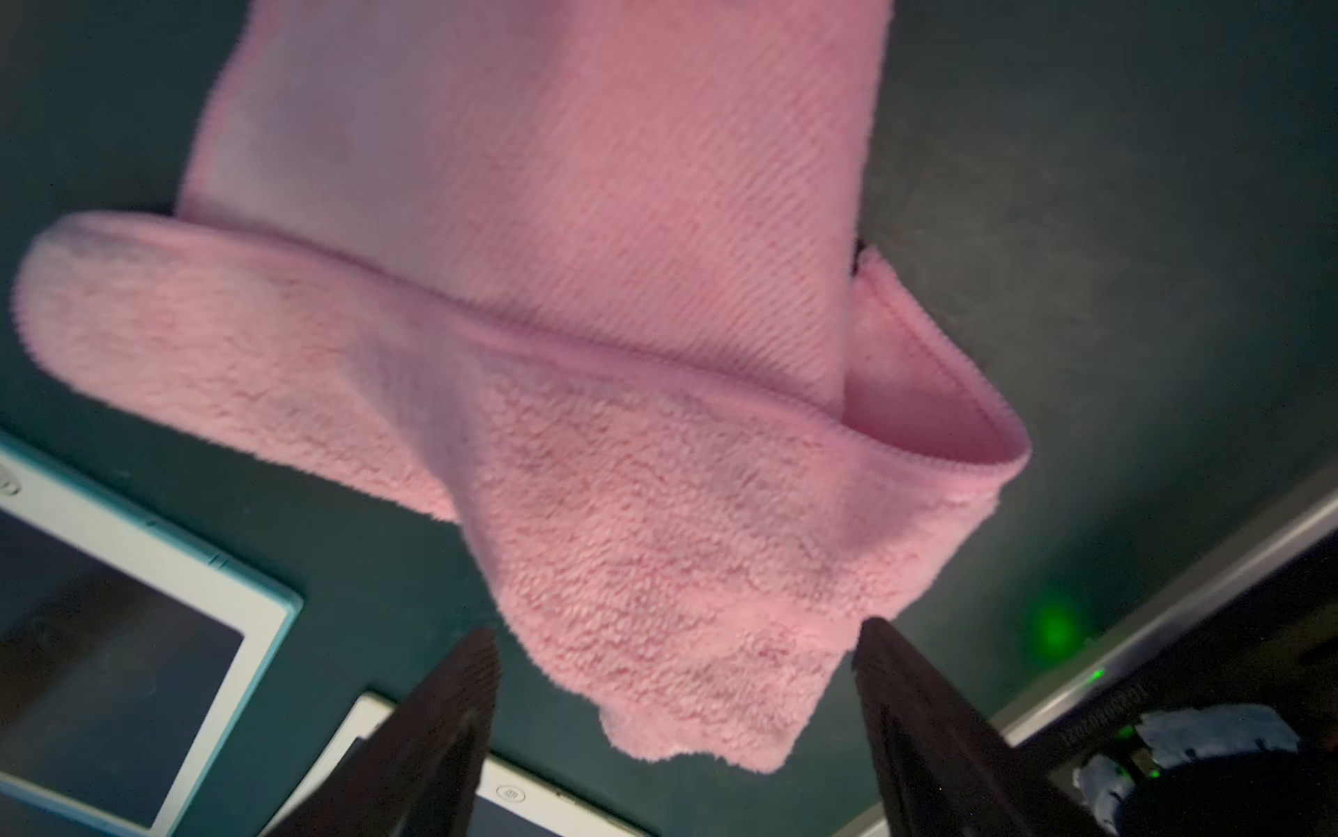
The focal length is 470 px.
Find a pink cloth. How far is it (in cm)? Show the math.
Pixel: (490, 289)
Opposite edges: (243, 38), (978, 523)
Size in pixels = sqrt((978 - 243)^2 + (523 - 38)^2) = 881 px
Actual size ≈ 17.5 cm
Depth = focal length * actual size / size in pixels = 470 * 17.5 / 881 = 9.3 cm
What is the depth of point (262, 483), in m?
0.147
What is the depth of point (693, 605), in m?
0.110
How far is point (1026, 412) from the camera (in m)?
0.116
